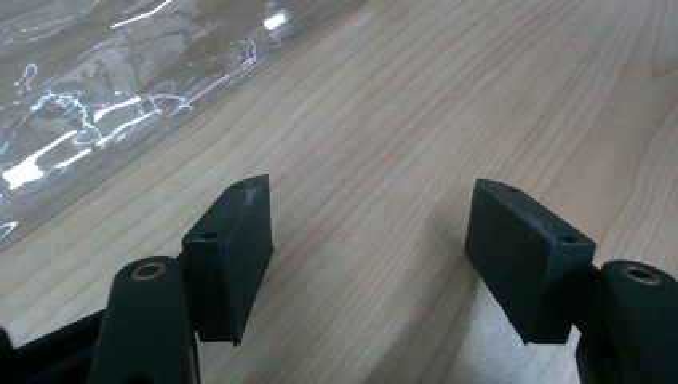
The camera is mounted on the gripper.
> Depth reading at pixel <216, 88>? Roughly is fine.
14 cm.
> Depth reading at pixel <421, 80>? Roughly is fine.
14 cm.
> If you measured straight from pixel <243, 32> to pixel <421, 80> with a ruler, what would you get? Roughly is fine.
8 cm.
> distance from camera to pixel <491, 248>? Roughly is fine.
8 cm.
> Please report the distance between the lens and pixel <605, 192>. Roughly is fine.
12 cm.
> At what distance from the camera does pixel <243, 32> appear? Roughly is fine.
15 cm.
